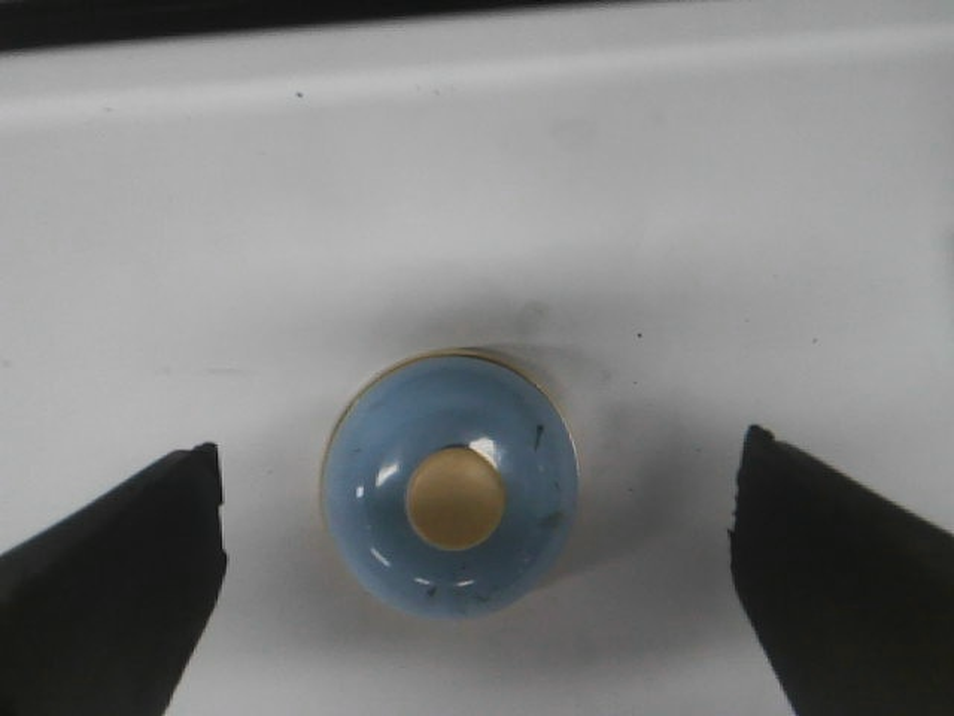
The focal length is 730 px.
Planning a pinch grasp on the bell near (449, 482): how wide is it?
approximately 5.6 cm
